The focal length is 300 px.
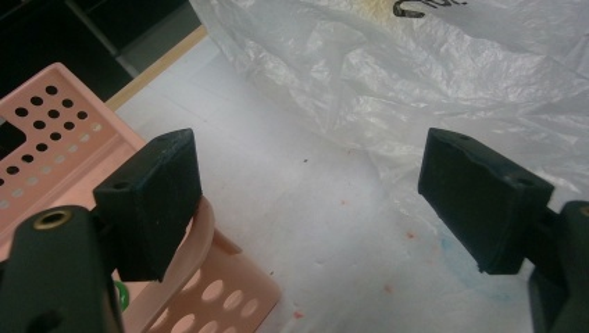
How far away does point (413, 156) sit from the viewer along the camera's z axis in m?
0.178

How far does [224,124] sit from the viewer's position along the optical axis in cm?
26.4

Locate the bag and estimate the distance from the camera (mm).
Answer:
[417,68], 204 mm

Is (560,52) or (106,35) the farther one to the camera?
(106,35)

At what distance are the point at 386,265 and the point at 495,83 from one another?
0.134 metres

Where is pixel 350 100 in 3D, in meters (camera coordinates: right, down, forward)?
(0.039, -0.047, 0.212)

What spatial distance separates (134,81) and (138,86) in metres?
0.031

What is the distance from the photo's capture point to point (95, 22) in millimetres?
1306

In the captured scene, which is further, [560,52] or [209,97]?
[209,97]

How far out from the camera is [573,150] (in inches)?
5.81

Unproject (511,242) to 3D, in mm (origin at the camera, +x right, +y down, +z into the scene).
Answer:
(53, 18, 73)

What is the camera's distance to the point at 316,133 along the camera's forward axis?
21.8 centimetres

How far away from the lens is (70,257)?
5.5cm

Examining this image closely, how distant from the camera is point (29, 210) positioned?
284 mm

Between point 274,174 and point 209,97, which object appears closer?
point 274,174

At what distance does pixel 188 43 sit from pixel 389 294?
1.454 feet

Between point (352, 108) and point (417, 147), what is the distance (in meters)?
0.053

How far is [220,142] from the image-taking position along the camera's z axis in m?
0.251
